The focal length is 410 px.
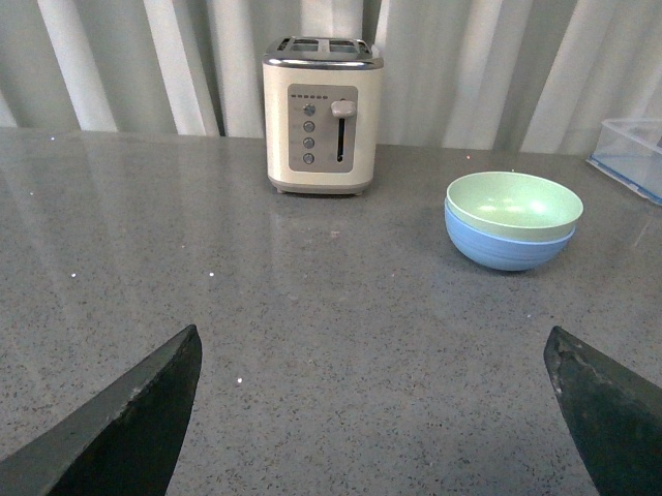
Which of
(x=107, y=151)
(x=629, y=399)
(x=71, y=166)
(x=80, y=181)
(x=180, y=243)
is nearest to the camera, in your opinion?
(x=629, y=399)

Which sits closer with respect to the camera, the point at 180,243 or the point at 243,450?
the point at 243,450

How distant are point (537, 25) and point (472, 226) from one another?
19.33 inches

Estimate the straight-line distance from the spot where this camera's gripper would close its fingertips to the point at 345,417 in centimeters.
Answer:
21.0

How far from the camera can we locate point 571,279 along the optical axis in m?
0.442

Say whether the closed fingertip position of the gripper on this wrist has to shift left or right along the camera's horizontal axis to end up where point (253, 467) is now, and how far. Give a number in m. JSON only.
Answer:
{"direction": "left", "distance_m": 0.057}

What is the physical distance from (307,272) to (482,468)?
24.6 cm

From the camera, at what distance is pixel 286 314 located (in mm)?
381

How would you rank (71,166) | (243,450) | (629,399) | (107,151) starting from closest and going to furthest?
1. (629,399)
2. (243,450)
3. (71,166)
4. (107,151)

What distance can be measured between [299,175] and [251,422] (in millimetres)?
353

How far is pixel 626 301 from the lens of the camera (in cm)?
41.2

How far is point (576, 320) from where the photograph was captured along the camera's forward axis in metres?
0.385

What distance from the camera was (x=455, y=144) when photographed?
0.793m

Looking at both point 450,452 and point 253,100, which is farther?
point 253,100

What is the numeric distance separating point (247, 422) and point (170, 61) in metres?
0.669

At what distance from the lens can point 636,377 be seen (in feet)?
0.265

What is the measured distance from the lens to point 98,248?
1.529 ft

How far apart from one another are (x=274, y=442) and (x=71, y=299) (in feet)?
0.832

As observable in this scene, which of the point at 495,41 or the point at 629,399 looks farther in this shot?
the point at 495,41

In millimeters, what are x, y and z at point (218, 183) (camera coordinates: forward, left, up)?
(634, 172, 109)

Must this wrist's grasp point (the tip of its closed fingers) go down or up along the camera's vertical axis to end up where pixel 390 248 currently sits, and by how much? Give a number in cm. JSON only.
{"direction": "up", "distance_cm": 2.8}

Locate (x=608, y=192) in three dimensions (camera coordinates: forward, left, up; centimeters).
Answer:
(65.1, -44.3, 9.8)

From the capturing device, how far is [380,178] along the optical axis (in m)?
0.674

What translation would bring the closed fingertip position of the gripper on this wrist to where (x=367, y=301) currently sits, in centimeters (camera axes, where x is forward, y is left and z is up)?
(30.0, -2.7, -2.4)

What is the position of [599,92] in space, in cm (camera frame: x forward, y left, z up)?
(73.2, -48.1, 29.0)

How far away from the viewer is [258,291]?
16.10 inches

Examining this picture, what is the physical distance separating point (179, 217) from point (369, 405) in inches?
14.27
